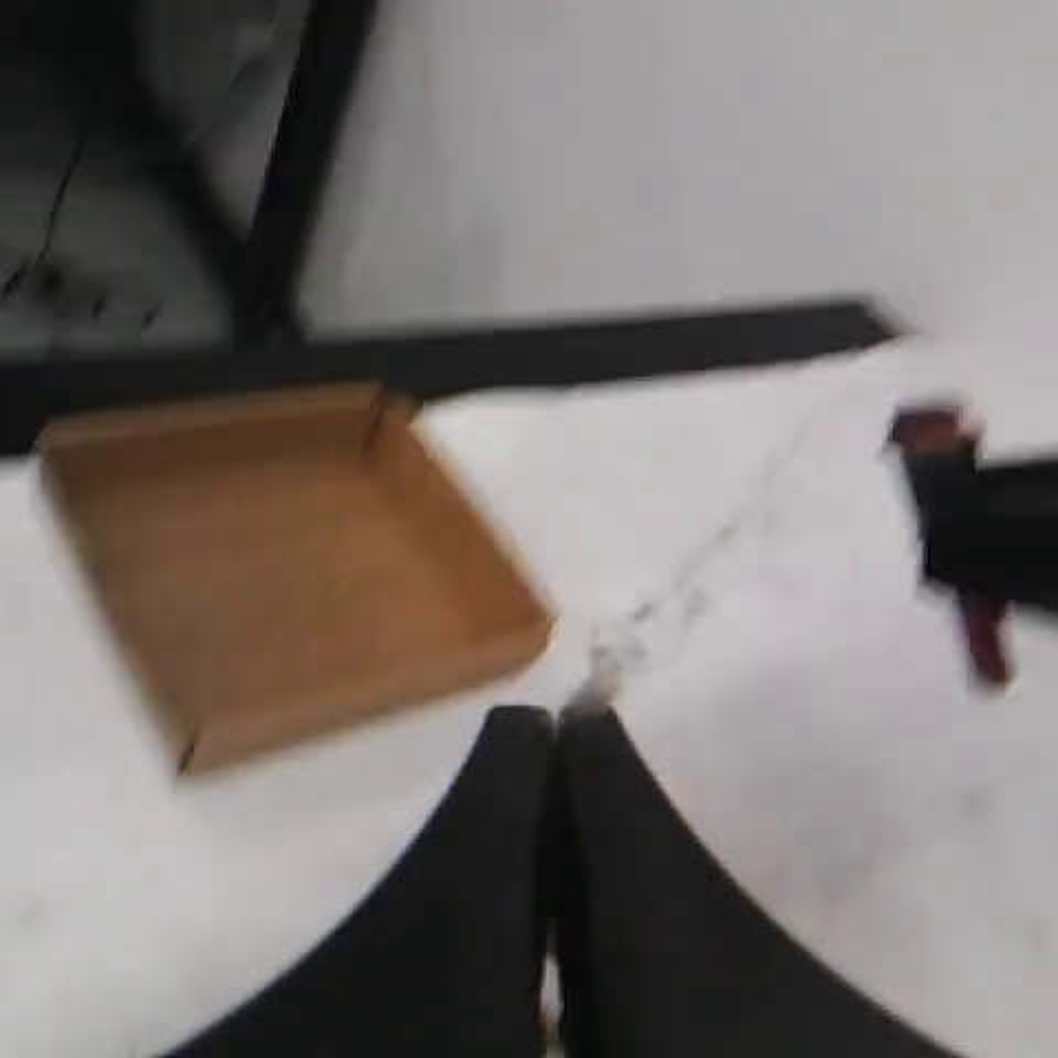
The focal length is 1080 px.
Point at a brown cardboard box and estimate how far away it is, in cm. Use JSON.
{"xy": [296, 574], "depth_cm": 42.5}
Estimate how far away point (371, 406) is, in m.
0.500
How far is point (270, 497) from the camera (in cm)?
44.6
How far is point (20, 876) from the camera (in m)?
0.321
